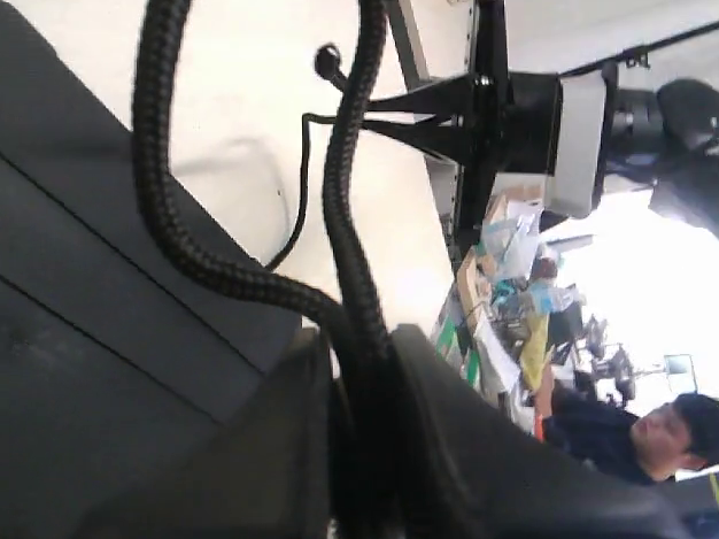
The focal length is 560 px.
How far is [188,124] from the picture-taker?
0.393 metres

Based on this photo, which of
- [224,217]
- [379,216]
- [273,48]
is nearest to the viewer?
[224,217]

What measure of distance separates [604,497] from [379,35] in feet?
0.288

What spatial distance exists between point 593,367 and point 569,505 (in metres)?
3.935

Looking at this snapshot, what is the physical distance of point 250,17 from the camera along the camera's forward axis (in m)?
0.506

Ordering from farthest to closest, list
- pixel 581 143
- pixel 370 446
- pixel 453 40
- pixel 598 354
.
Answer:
pixel 598 354 > pixel 453 40 > pixel 581 143 > pixel 370 446

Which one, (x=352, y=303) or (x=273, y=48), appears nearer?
(x=352, y=303)

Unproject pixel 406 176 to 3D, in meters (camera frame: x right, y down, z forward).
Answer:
(0.073, -0.146, 0.883)

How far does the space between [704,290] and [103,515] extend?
4265mm

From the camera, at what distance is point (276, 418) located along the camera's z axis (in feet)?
0.264

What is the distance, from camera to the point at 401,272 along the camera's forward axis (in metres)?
0.768

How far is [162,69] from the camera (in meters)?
0.087

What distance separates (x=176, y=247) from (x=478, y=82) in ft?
0.880

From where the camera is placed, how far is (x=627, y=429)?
1766 millimetres

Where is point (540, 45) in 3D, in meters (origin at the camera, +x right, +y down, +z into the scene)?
(0.352, -0.437, 1.094)

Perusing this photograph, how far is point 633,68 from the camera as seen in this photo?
3.369 feet

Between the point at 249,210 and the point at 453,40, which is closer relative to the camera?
the point at 249,210

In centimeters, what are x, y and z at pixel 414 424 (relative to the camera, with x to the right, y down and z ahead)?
(0.8, 2.2, 8.2)

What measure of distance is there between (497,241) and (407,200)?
680 mm

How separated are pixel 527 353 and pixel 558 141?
1.306 m

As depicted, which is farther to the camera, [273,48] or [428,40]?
[428,40]

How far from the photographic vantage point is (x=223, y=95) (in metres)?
0.439

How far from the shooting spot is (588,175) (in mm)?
329
